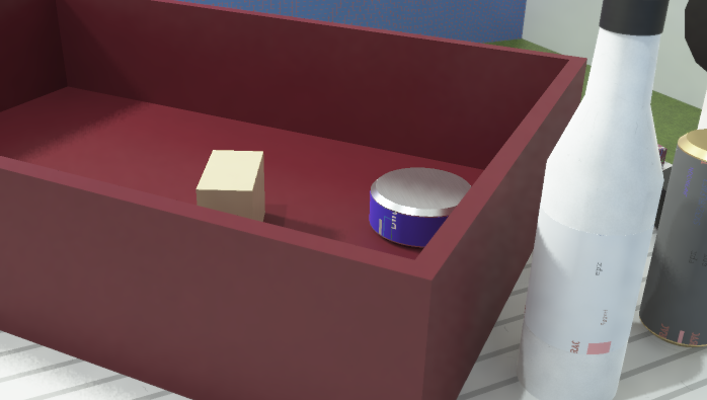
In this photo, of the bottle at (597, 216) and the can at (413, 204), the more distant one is the can.
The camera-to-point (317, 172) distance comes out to 72.5 cm.
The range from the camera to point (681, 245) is 47.7 cm.
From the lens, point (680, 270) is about 48.2 cm away.
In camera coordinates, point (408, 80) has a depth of 73.7 cm.
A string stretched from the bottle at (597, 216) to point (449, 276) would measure 8.5 cm.
